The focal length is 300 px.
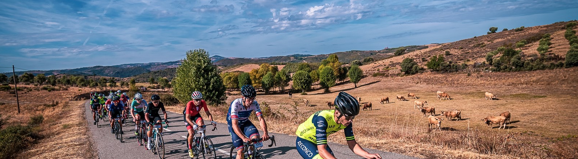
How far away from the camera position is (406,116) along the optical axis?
2896 centimetres

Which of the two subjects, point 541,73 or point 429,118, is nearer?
point 429,118

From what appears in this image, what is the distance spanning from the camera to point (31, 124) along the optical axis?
24.2m

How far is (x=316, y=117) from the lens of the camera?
3.73 meters

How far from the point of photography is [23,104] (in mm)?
51187

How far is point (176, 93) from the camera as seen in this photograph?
103ft

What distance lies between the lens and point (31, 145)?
540 inches

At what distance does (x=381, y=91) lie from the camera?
190 ft

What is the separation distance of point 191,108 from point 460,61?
274ft

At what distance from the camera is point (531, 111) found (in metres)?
26.5

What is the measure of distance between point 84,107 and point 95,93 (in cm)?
2414

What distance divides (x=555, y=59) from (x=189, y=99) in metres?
60.5

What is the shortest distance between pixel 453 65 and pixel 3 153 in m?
74.2

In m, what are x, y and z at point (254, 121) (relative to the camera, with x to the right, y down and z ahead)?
(-1.80, 2.21, 16.01)

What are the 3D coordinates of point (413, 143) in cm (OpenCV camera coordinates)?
(365, 188, 890)

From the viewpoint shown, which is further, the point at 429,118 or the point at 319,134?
the point at 429,118

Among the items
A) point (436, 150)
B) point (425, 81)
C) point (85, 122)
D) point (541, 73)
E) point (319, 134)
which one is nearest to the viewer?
point (319, 134)

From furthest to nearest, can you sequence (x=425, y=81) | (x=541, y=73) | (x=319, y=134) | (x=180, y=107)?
1. (x=425, y=81)
2. (x=541, y=73)
3. (x=180, y=107)
4. (x=319, y=134)

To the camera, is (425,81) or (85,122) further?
(425,81)

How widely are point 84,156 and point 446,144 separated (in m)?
11.0

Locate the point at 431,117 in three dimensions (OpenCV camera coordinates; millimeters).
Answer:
(10480, 2783, 22373)

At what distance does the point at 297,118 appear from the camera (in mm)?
15954

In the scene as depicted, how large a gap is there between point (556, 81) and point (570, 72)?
4126 millimetres
